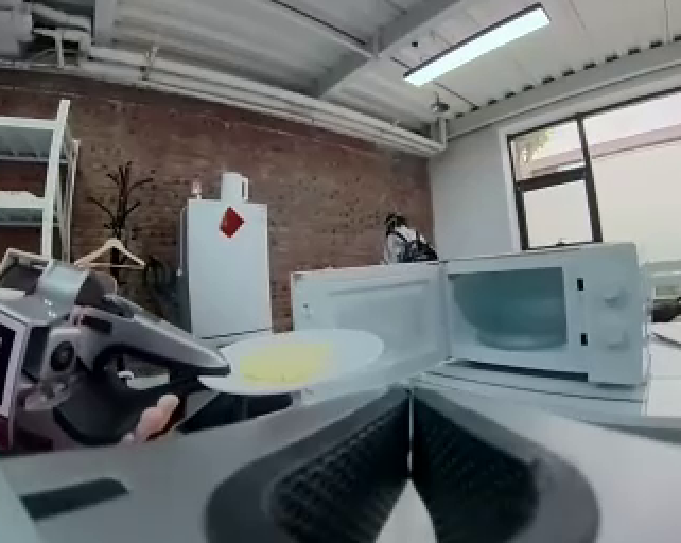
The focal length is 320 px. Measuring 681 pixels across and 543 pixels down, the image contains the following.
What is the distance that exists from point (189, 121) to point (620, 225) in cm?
393.9

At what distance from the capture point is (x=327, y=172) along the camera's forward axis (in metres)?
3.061

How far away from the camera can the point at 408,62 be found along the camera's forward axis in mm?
2366

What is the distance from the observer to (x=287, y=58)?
2.354 meters

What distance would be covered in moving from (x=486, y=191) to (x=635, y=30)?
2.233 m

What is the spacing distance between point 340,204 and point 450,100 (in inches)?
65.20

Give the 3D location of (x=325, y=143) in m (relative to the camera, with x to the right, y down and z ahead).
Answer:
(-0.177, -1.268, 3.052)

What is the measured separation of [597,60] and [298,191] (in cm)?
311.0

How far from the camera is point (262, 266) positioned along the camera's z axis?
6.734ft

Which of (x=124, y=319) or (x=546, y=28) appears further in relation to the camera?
(x=546, y=28)

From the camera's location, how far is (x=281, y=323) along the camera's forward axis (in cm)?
272.5

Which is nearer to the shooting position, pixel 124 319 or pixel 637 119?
pixel 124 319

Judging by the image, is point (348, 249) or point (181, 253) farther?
point (348, 249)

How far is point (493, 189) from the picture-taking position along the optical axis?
323.8 centimetres

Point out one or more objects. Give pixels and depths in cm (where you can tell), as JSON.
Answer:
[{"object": "microwave", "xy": [525, 308], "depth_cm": 63.8}, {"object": "plate", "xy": [289, 363]}]

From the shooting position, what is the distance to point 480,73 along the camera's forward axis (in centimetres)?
245.2

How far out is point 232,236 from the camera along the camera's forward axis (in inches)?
76.71

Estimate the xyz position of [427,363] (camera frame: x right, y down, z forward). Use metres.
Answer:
(0.179, 0.199, 0.655)
